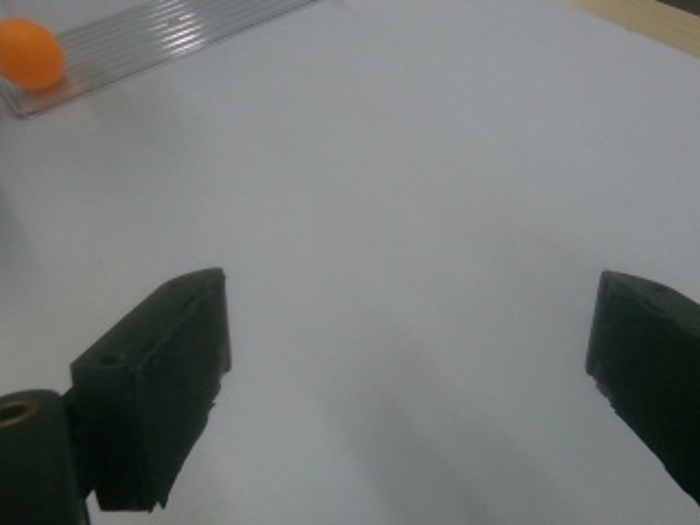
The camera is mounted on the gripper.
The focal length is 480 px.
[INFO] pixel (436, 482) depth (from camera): 6.4 in.
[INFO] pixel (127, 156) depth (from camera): 10.9 in.
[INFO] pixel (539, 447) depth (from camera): 6.6 in.
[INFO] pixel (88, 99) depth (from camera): 12.4 in.
